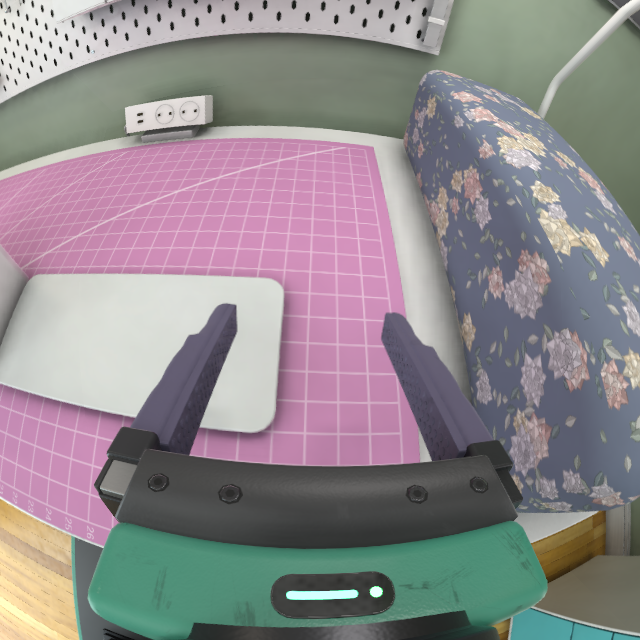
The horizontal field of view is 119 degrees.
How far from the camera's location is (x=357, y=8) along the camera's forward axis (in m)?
0.28

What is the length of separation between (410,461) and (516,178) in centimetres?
23.4

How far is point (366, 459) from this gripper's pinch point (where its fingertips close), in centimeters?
12.3

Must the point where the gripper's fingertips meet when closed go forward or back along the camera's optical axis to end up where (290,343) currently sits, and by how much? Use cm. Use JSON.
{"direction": "forward", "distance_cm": 9.0}

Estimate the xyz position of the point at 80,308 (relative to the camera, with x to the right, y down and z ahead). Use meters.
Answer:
(-0.237, -0.011, 0.240)

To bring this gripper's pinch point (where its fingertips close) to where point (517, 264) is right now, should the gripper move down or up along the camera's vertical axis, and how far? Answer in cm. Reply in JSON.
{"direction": "up", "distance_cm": 3.9}

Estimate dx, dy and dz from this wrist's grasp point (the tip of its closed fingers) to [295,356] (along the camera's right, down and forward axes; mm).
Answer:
(-15, 29, 85)

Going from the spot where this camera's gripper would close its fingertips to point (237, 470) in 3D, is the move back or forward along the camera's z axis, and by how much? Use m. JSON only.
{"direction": "back", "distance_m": 0.112}

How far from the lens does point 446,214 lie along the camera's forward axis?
29.1cm

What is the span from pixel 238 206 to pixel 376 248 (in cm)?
16.7

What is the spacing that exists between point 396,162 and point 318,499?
476mm

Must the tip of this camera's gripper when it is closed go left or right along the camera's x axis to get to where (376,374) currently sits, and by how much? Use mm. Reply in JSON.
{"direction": "right", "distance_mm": 52}

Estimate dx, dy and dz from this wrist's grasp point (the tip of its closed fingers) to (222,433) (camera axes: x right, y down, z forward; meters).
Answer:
(-0.069, 0.086, 0.048)

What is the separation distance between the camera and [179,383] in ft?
0.31

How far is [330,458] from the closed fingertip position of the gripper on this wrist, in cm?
11.4

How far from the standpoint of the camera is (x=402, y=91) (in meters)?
0.42

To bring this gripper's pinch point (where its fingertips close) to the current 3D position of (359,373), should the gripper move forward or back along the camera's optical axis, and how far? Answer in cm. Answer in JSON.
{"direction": "forward", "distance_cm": 8.2}

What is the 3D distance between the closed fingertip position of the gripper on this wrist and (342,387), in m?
0.10

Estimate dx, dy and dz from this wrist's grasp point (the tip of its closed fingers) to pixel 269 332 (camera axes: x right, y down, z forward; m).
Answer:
(-0.036, 0.009, 0.080)

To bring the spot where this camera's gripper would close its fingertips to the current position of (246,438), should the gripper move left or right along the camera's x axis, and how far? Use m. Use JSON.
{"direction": "left", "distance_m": 0.050}
